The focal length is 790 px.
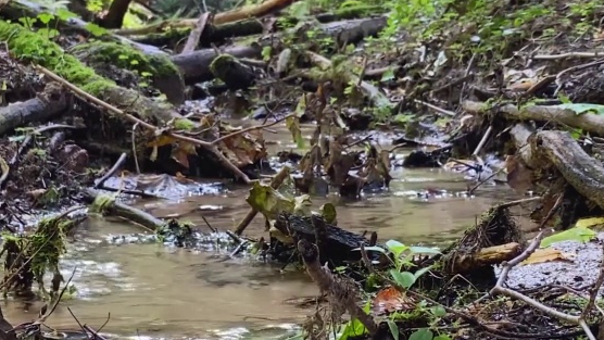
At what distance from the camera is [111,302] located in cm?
340

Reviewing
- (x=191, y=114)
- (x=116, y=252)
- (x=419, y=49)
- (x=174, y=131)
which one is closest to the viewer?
(x=116, y=252)

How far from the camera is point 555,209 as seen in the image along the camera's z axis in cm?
429

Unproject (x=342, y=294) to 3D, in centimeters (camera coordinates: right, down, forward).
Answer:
(12, 39, 258)

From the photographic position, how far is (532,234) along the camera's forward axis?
13.4 ft

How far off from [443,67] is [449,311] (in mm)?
5585

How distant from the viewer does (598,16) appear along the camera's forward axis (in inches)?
281

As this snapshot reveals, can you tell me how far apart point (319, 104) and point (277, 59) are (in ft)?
13.4

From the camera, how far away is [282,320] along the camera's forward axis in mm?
3182

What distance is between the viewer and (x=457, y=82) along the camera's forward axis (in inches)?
306

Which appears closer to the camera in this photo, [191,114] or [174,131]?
[174,131]

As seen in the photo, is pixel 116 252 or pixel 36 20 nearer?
pixel 116 252

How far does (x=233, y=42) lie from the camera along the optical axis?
11.2 m

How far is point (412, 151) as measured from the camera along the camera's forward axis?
6780 millimetres

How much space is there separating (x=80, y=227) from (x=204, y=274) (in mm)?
1303

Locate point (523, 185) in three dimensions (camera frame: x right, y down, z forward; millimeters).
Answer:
(1340, 83, 5025)

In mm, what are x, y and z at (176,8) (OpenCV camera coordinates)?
(-3009, -3868, 18363)

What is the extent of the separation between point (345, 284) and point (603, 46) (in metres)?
4.77

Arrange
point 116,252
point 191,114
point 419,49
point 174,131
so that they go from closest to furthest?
point 116,252 → point 174,131 → point 191,114 → point 419,49

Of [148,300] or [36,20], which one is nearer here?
[148,300]

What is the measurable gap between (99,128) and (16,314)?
318 cm

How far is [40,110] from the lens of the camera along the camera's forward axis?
5.85 m

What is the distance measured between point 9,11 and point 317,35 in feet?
14.8
